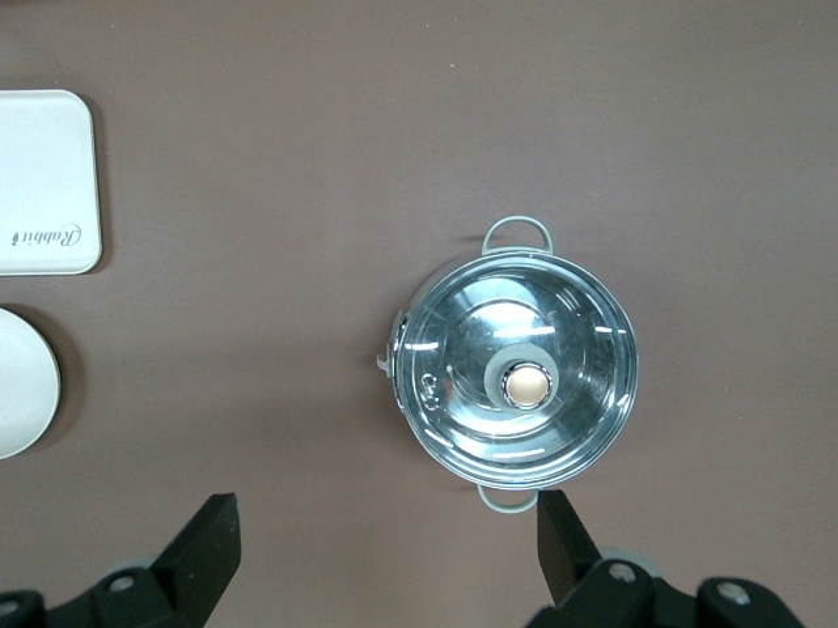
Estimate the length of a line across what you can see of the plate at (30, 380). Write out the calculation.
Actual size ≈ 15.3 cm
Edge pixels: (30, 326), (30, 445)
Size in pixels = 445 − 326 = 119 px
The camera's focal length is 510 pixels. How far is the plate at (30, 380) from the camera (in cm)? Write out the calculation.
Distance from the camera = focal length × actual size ÷ size in pixels = 510 × 15.3 ÷ 119 = 65.6 cm
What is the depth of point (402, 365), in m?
0.519
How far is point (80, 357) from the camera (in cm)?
64.2
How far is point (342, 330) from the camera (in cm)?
63.6
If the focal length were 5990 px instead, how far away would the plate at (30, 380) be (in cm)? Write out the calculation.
Distance from the camera = focal length × actual size ÷ size in pixels = 5990 × 15.3 ÷ 119 = 770.1 cm
